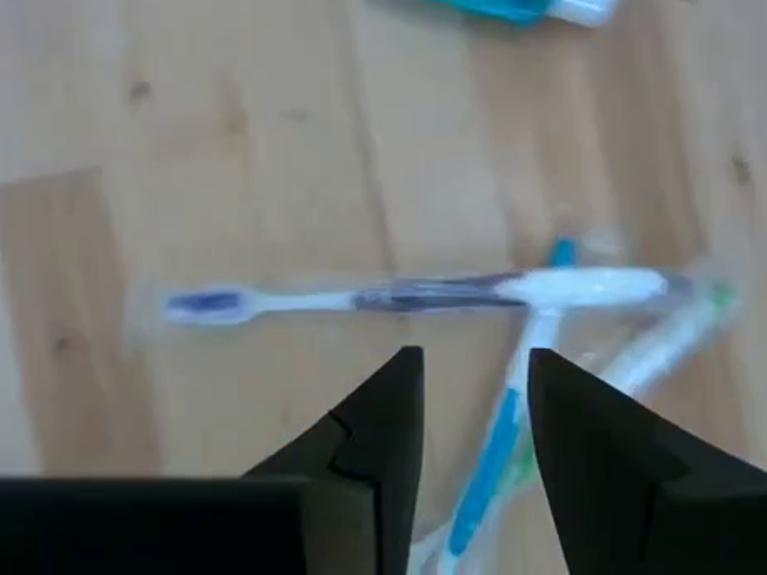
### Where does the wrapped toothbrushes at (442,292) sit laterally compared with the fingertips? Measure in mm.
left by 5

### Along the approach vector, what's the offset from the TCP to the wrapped toothbrushes at (442,292)? Measure in mm.
86

